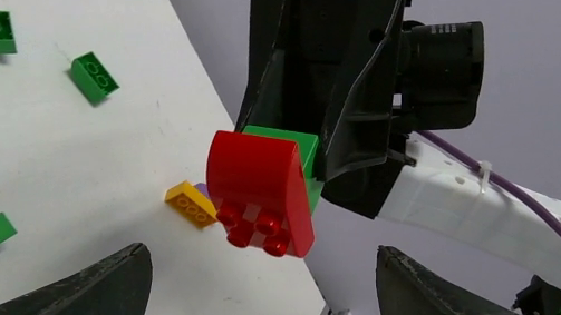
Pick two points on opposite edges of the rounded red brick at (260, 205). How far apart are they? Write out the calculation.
Real size ≈ 4.1 cm
Edge pixels: (260, 136), (260, 247)
Apparent size = 247 − 136 = 111 px
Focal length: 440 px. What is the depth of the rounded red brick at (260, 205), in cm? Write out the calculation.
Depth = focal length × real size ÷ apparent size = 440 × 4.1 ÷ 111 = 16.3 cm
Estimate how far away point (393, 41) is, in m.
0.216
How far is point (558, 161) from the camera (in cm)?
63.2
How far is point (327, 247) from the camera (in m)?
0.809
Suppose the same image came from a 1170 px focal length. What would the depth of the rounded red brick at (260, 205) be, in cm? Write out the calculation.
Depth = focal length × real size ÷ apparent size = 1170 × 4.1 ÷ 111 = 43.2 cm
